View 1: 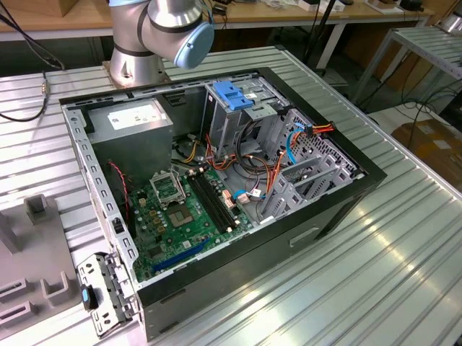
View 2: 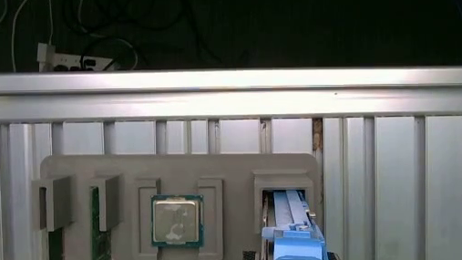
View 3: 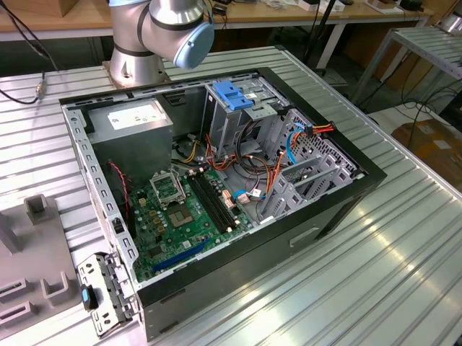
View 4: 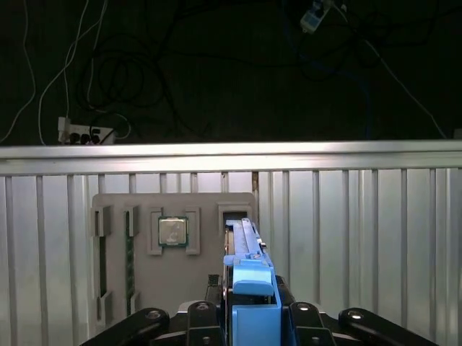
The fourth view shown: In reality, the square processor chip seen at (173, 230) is 37 mm wide.
